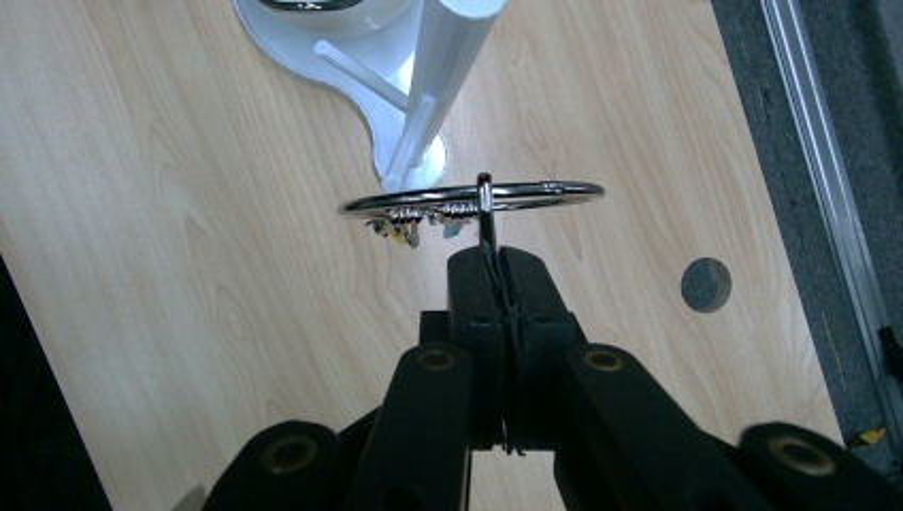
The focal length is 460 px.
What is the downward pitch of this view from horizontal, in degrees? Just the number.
81
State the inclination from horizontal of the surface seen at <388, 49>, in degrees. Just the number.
3
